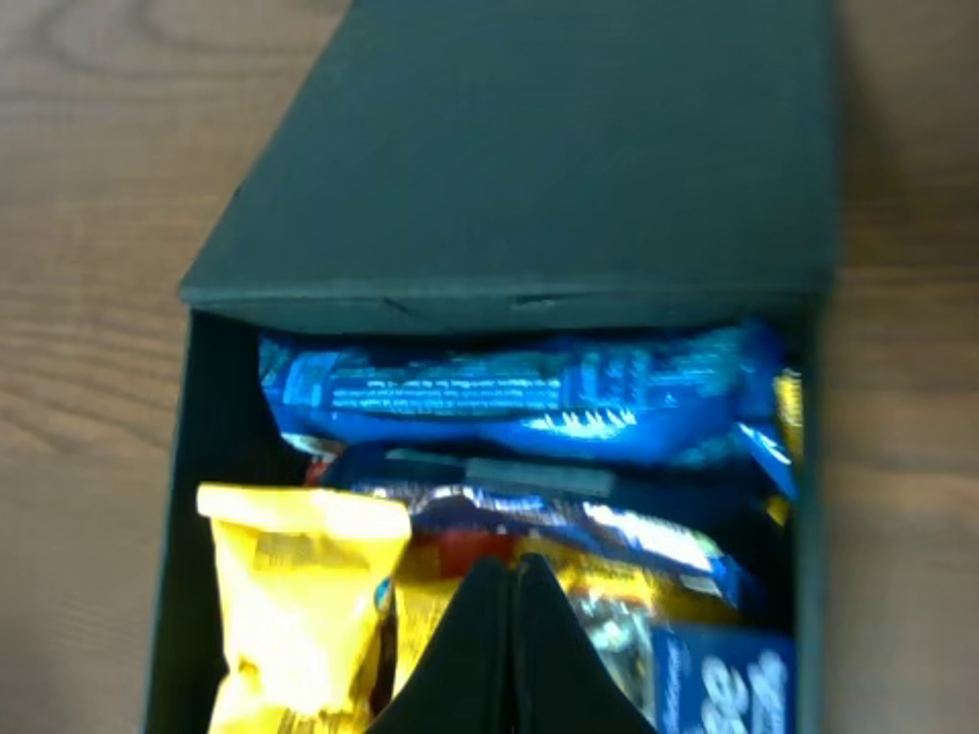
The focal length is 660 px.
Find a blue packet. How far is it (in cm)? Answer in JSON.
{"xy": [639, 400], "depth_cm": 18.2}
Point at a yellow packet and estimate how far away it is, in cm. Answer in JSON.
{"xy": [308, 541], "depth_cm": 19.3}
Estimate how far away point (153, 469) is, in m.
0.324
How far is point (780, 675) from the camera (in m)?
0.169
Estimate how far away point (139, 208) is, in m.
0.353
